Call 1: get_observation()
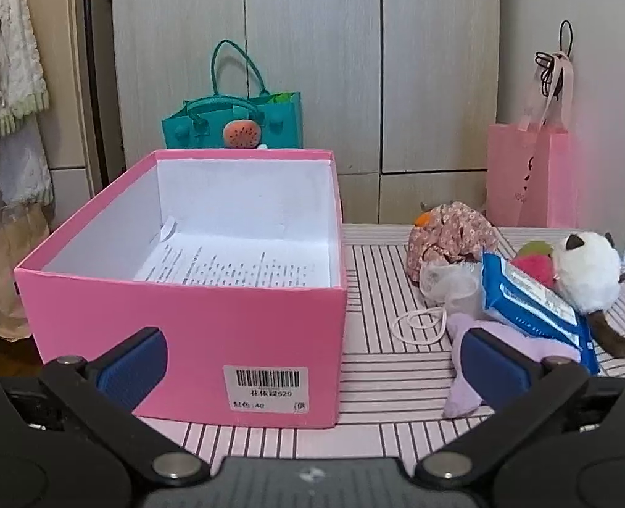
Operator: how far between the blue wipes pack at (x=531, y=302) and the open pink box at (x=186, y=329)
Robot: 10.8 inches
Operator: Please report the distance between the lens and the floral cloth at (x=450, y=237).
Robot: 17.8 inches
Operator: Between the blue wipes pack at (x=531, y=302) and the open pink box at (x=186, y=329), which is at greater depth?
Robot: the blue wipes pack
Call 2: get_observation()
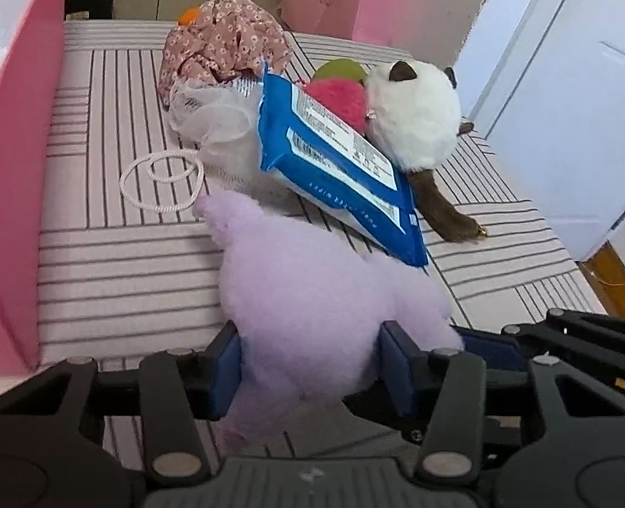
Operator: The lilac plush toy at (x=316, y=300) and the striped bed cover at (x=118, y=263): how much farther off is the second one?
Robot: 2.8 inches
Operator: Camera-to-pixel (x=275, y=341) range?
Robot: 5.5 inches
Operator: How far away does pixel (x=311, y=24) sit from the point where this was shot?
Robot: 33.9 inches
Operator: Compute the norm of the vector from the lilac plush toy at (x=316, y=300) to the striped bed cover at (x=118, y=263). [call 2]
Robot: 4.8 inches
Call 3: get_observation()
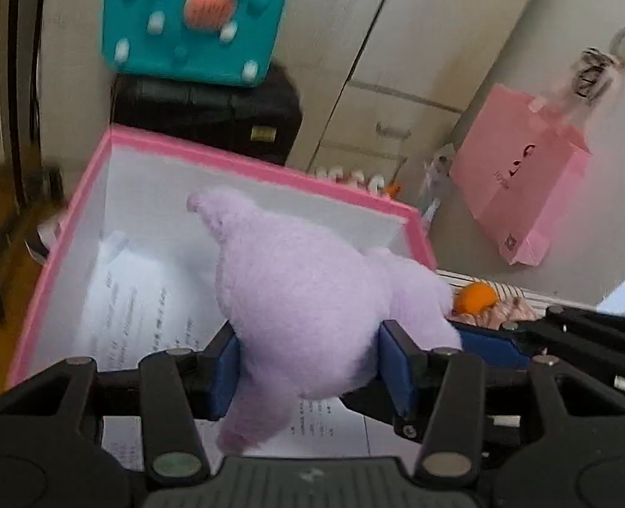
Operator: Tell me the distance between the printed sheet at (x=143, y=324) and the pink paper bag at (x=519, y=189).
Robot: 29.7 inches
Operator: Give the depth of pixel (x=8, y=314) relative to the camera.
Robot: 34.6 inches
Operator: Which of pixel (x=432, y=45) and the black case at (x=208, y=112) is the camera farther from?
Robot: pixel (x=432, y=45)
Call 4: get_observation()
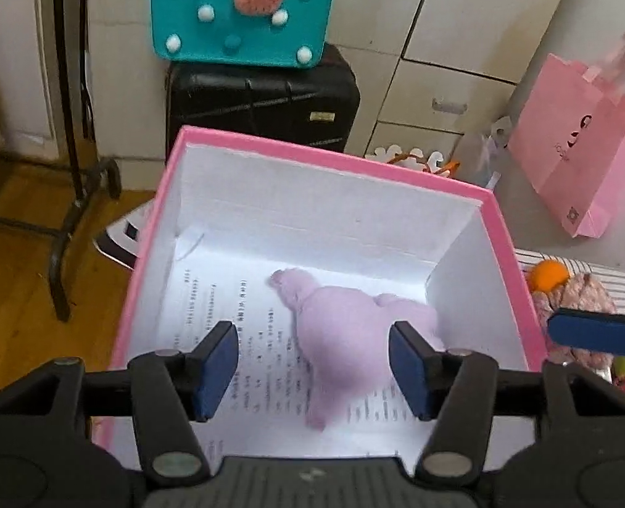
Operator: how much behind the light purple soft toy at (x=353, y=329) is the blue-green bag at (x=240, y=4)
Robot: 13.2 inches
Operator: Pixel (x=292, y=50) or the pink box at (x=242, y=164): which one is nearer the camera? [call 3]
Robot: the pink box at (x=242, y=164)
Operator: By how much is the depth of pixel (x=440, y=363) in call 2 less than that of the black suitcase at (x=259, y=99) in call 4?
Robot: 26.1 inches
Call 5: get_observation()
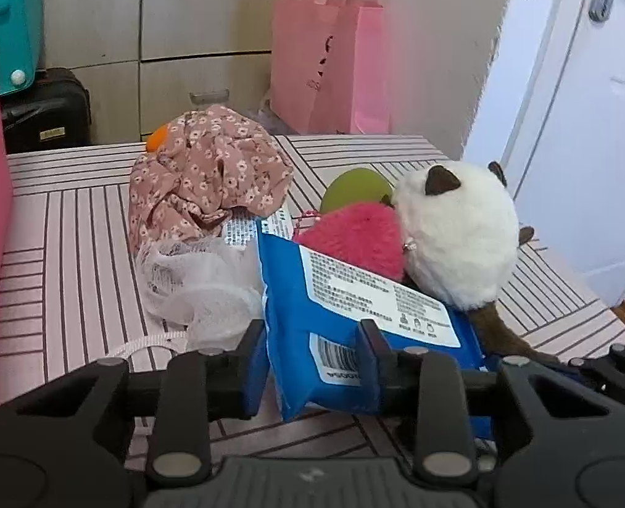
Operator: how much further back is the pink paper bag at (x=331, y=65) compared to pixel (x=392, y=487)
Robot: 26.8 inches
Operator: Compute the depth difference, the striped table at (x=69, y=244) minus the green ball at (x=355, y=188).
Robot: -1.5 inches
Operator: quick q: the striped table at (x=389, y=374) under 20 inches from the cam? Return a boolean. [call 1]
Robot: true
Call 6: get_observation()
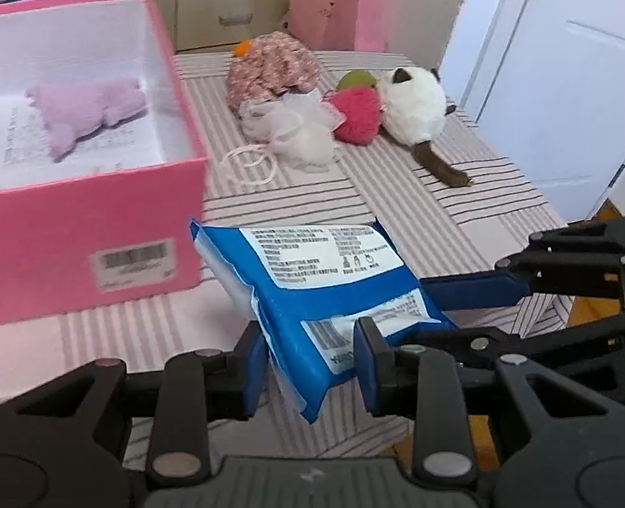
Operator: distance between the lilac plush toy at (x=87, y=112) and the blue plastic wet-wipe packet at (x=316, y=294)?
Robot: 12.3 inches
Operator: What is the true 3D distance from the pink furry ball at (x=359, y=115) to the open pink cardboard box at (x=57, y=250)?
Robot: 12.0 inches
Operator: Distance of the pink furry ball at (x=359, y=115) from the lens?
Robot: 16.9 inches
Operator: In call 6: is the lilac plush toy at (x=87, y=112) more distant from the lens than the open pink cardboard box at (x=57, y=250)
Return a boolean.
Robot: true
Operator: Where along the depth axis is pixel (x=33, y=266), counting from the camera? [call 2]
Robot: 7.1 inches
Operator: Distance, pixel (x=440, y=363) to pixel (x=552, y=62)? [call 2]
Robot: 30.6 inches
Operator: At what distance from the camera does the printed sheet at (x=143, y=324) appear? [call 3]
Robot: 11.5 inches
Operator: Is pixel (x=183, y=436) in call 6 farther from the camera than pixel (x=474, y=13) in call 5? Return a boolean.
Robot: false
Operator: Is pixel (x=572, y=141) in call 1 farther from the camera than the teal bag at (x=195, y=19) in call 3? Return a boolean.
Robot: true
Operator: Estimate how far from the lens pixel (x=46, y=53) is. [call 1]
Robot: 43.1 inches
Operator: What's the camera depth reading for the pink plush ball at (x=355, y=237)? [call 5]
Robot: 9.0 inches
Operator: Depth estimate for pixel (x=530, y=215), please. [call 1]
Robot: 36.4 inches
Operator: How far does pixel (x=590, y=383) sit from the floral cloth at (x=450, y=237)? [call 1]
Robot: 14.9 inches
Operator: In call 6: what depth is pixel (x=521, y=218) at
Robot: 16.8 inches
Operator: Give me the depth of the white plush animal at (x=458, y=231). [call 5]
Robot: 9.0 inches
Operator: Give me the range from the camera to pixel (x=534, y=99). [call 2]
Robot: 29.1 inches
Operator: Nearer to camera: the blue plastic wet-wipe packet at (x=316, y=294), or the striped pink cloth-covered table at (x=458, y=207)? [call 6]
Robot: the blue plastic wet-wipe packet
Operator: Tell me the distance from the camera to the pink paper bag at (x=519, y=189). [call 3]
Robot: 32.3 inches
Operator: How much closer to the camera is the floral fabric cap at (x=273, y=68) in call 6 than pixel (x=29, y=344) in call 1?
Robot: 35.5 inches
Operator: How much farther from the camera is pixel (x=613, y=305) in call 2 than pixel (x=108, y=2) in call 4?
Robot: 22.7 inches
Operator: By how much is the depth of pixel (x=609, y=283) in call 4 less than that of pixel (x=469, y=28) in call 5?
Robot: 4.1 inches
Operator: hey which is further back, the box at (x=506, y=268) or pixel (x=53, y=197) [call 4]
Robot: pixel (x=53, y=197)
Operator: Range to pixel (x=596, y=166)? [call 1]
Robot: 30.3 inches
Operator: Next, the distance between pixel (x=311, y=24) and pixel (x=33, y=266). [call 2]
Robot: 33.1 inches
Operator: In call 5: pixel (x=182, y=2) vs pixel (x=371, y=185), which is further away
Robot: pixel (x=182, y=2)
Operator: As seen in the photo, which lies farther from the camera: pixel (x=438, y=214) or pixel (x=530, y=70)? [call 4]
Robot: pixel (x=530, y=70)
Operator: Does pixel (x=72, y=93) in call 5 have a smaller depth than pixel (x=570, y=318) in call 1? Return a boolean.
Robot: false
